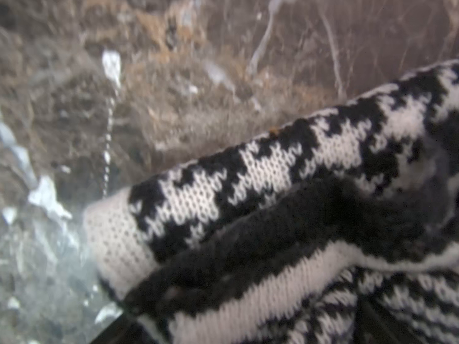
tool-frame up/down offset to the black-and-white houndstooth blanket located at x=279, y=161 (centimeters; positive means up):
+6.3
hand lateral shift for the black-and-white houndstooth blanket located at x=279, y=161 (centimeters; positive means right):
+0.8
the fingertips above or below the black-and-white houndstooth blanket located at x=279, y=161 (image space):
below
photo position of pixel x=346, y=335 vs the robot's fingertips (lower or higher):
lower
